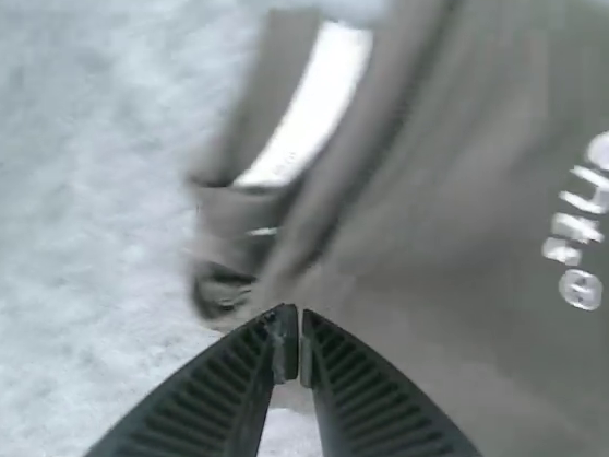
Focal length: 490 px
### Compared with point [27, 346], is point [451, 63] farther from the camera? Answer yes or no.
No.

### Distance from point [123, 25] to point [536, 142]?
Straight line: 12.7 centimetres.

### Does point [574, 423] appear deeper in the image than point [536, 142]? Answer yes or no.
Yes.

### distance point [574, 423] and point [305, 437]
That's roughly 10.9 centimetres.

### Tell which is farther away: point [123, 25] or point [305, 437].
Point [305, 437] is further away.

